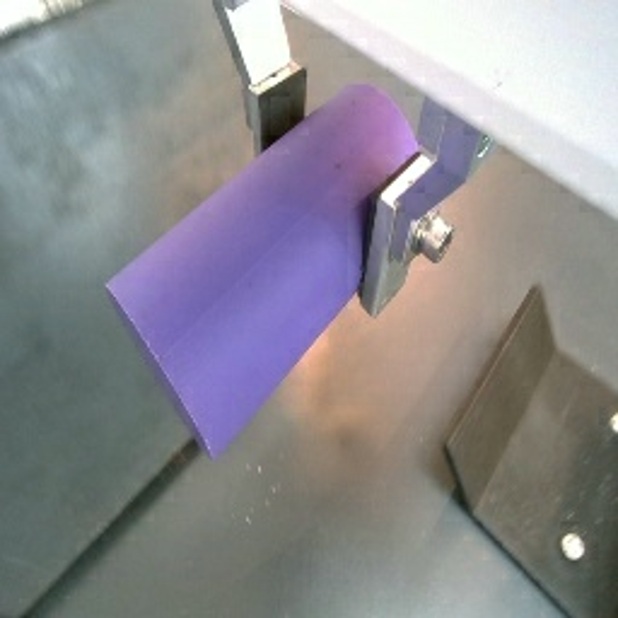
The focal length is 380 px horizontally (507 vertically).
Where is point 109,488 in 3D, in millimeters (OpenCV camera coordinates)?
(-112, 78, 220)

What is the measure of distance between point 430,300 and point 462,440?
0.110 m

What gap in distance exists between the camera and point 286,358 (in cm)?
12.5

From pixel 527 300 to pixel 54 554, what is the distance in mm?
311

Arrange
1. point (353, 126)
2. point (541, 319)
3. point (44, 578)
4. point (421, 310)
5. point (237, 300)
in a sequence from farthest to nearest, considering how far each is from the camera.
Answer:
point (421, 310)
point (541, 319)
point (44, 578)
point (353, 126)
point (237, 300)

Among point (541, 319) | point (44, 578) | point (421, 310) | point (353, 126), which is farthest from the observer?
point (421, 310)

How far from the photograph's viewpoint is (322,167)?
5.19 inches

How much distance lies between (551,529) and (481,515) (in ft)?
0.124

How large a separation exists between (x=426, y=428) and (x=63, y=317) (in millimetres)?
228

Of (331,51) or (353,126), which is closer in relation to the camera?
(353,126)

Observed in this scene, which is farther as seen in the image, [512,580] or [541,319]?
[541,319]

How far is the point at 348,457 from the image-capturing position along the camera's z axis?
0.799ft

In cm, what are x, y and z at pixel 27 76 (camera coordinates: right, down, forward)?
(-15.5, -10.0, 21.2)

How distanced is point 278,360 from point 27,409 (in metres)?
0.164

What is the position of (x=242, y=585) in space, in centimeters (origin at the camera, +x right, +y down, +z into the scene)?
(-3.3, 11.5, 21.0)

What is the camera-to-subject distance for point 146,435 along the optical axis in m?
0.231

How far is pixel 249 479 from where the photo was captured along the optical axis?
239mm

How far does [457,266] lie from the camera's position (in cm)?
31.9

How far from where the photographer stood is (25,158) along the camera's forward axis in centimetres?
20.9

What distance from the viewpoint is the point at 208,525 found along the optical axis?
8.90 inches

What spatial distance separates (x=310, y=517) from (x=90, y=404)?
13.8 cm

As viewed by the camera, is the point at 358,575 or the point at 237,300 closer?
the point at 237,300

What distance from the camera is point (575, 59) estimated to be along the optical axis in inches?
2.18
